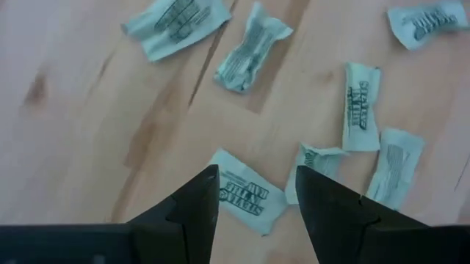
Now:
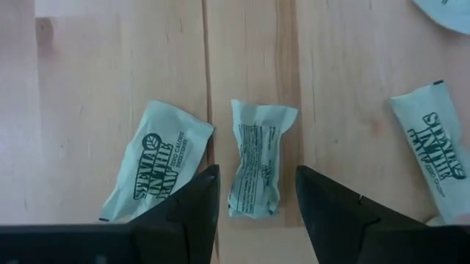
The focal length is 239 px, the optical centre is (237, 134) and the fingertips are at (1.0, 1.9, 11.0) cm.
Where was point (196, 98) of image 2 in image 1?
out of view
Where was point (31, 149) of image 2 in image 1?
out of view
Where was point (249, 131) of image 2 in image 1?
[257, 27]
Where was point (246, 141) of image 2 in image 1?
[251, 31]
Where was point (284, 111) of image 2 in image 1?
[283, 28]
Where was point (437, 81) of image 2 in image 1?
[377, 66]
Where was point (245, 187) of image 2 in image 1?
[235, 61]
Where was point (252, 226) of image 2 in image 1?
[223, 97]
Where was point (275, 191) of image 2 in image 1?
[252, 76]
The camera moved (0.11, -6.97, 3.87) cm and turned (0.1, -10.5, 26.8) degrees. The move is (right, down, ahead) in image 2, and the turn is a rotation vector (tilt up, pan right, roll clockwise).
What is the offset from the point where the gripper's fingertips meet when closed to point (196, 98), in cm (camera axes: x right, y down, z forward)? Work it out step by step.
Same point in image 1: out of view, so can't triangulate
Depth ~ 11.6 cm
Right of the camera = (x - centre x) * depth / focal length = (196 - 237) * 11.6 / 239 = -2.0 cm
Down from the camera = (y - centre y) * depth / focal length = (98 - 134) * 11.6 / 239 = -1.7 cm
Offset = (right, down, depth) - fingertips = (-2.0, -1.7, 11.6) - (1.0, 1.9, 11.0) = (-3.0, -3.6, 0.6) cm
Would the fingertips close on that exact spot? no
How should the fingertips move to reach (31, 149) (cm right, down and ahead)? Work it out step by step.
Same point in image 1: out of view, so can't triangulate
Depth ~ 11.9 cm
Right of the camera ~ -10.4 cm
Down from the camera ~ 0.8 cm
Offset = (right, down, depth) - fingertips = (-10.4, 0.8, 11.9) - (1.0, 1.9, 11.0) = (-11.4, -1.1, 0.9) cm
Would the fingertips close on that exact spot? no
